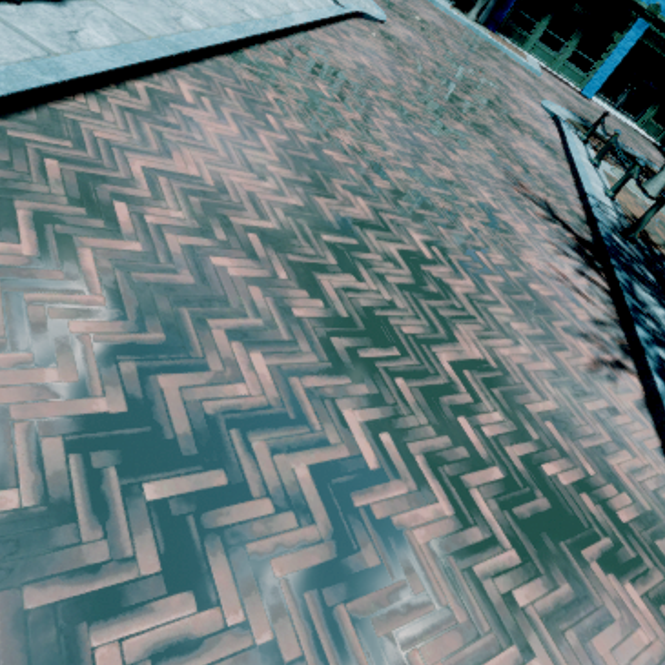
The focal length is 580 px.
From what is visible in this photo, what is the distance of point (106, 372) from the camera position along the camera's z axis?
106 inches

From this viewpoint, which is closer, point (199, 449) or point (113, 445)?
point (113, 445)

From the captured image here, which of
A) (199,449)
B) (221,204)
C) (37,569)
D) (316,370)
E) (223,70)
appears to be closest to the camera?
(37,569)

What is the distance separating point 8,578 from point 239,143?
3682mm

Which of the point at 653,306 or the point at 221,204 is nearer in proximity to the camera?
the point at 221,204

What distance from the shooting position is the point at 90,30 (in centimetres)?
460

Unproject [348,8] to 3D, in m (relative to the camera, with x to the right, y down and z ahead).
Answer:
(0.32, -6.32, 10.64)

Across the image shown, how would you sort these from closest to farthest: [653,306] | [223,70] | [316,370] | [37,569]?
[37,569] < [316,370] < [223,70] < [653,306]

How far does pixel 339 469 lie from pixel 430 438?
2.38 ft

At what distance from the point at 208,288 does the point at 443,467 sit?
167 centimetres

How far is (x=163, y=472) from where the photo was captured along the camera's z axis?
252 cm

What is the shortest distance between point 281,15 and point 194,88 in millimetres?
3581

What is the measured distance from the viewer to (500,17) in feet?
73.7

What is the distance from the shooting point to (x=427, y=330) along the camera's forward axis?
167 inches

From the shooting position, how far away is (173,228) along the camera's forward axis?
3623mm

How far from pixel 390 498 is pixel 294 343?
3.32ft

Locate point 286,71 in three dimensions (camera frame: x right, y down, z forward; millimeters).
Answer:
(-540, -3136, 6706)

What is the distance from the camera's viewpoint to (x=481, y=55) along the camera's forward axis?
16.7 metres

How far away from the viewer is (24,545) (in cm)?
211

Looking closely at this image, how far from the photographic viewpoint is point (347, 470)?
2997 millimetres

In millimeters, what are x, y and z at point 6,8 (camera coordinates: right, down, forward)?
(-2392, -2393, 4177)

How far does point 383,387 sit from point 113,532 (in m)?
1.74
